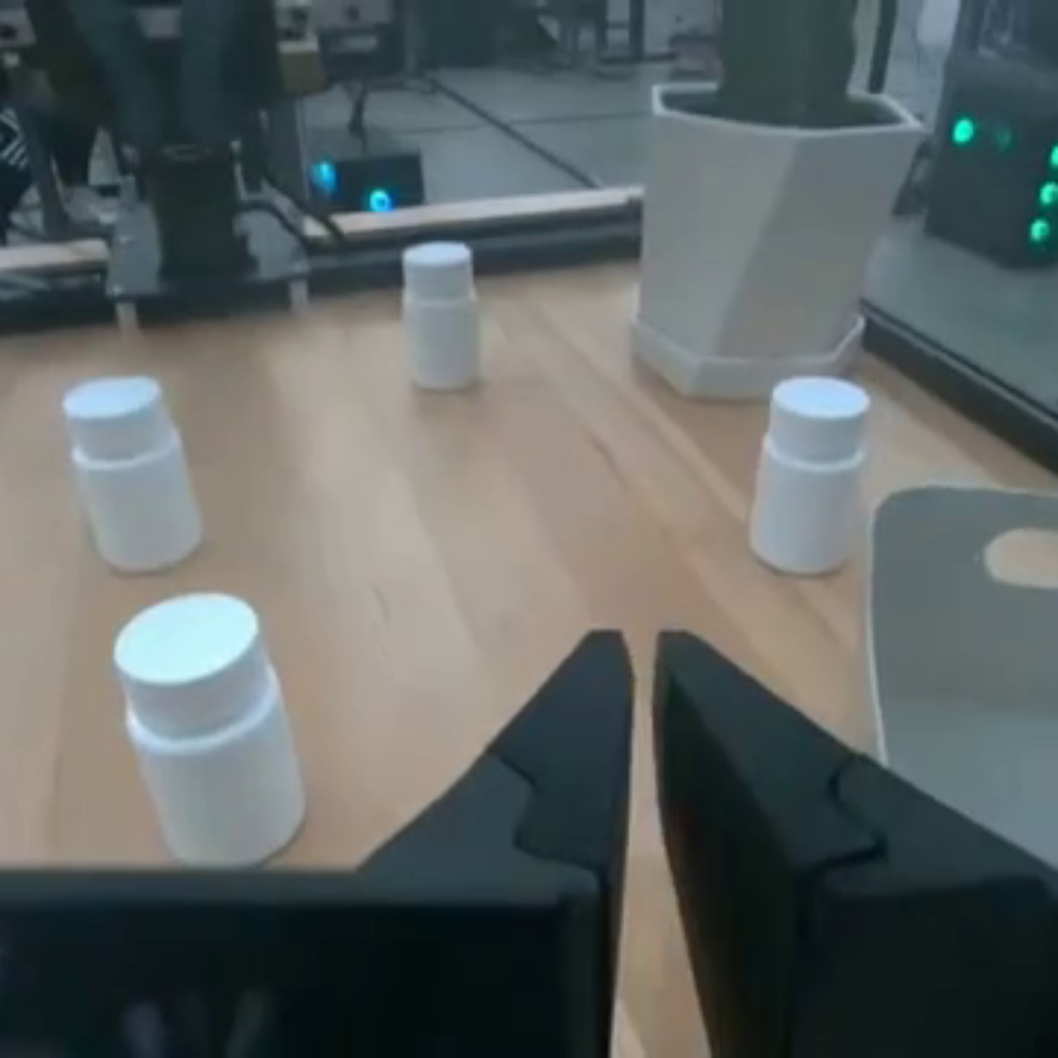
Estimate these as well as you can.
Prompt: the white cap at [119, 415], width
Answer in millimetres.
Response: Just about 35 millimetres.

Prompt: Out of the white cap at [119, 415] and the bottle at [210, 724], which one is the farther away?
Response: Farther: the white cap

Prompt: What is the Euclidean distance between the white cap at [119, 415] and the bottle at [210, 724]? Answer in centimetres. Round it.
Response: I get 16 centimetres.

